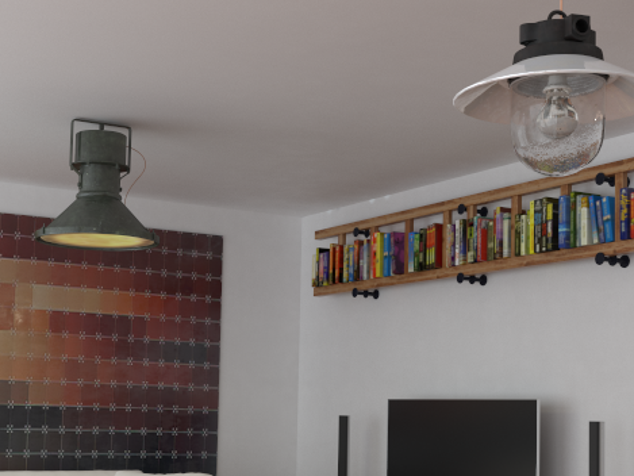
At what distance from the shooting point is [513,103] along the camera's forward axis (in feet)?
7.24

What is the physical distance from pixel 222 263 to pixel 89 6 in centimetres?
389

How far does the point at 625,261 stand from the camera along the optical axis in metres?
5.61

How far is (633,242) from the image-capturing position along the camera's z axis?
5393mm

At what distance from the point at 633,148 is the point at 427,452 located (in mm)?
1933

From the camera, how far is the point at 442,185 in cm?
687

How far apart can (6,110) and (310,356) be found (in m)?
3.16

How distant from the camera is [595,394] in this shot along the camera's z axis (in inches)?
224

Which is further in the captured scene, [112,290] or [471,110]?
[112,290]

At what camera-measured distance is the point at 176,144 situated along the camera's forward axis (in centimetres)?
603

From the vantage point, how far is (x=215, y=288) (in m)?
7.74

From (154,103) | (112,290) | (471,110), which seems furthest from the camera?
(112,290)

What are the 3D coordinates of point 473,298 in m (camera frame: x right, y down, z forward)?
(0.84, 0.33, 6.53)

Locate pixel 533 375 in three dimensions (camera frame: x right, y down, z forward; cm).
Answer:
(109, 69, 607)

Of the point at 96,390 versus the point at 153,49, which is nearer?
the point at 153,49

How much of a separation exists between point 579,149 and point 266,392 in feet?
19.3

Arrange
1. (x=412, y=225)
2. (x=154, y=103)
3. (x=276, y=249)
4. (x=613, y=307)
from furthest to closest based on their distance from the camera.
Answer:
(x=276, y=249) → (x=412, y=225) → (x=613, y=307) → (x=154, y=103)

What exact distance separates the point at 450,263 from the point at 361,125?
1.20m

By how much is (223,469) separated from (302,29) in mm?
4091

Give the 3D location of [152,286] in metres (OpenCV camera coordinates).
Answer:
(-1.04, 0.30, 7.51)

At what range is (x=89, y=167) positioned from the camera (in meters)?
5.46

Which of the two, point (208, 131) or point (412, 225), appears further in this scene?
point (412, 225)

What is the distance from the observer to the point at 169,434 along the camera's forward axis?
745 centimetres
